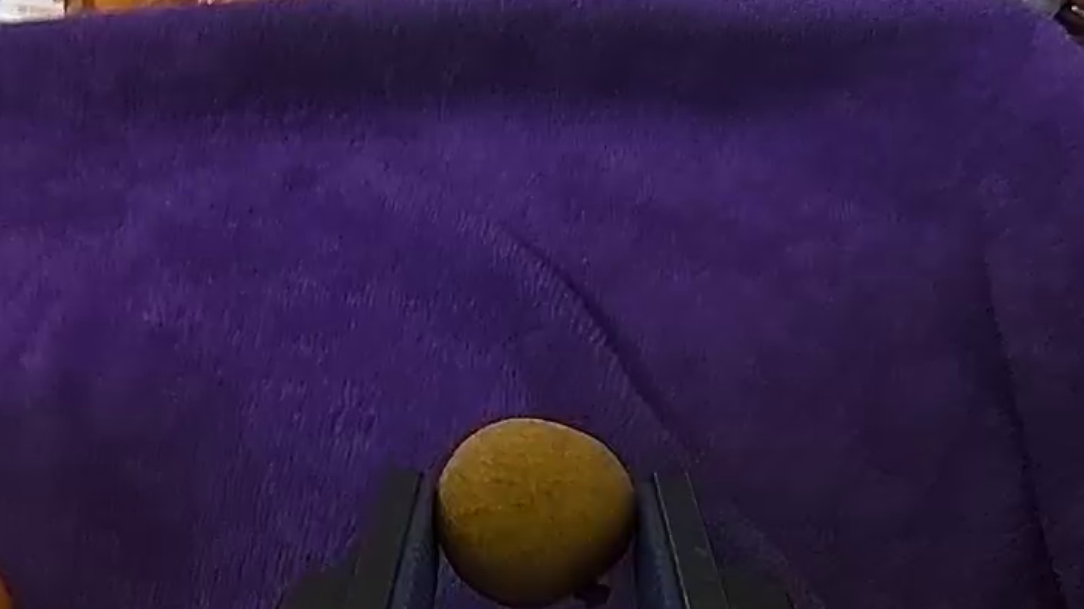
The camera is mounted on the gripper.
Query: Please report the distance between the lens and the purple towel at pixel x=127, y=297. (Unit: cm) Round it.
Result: Approx. 20 centimeters.
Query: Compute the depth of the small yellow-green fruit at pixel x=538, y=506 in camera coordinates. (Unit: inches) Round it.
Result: Approx. 4 inches.
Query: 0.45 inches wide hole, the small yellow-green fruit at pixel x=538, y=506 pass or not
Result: No.
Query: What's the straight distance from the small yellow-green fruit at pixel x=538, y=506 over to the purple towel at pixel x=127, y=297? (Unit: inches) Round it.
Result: Approx. 5 inches.
